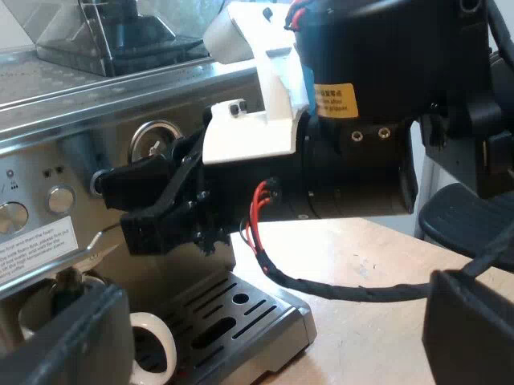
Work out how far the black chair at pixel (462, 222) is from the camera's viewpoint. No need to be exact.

113 centimetres

